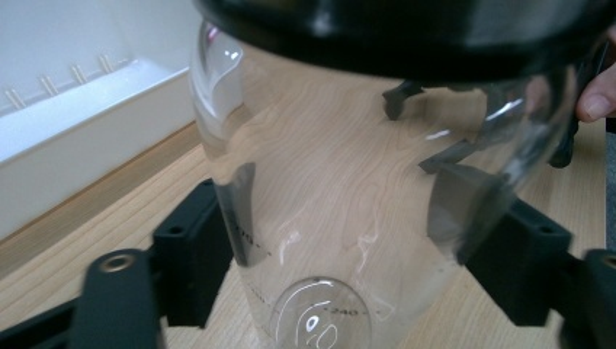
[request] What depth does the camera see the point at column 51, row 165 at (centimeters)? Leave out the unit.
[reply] 16.9
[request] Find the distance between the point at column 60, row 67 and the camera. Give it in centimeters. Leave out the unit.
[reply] 26.5
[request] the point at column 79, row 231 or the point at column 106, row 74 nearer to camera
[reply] point at column 79, row 231
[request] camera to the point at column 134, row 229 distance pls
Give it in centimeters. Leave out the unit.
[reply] 18.6
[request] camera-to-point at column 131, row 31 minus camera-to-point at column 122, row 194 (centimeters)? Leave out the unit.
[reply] 9.3
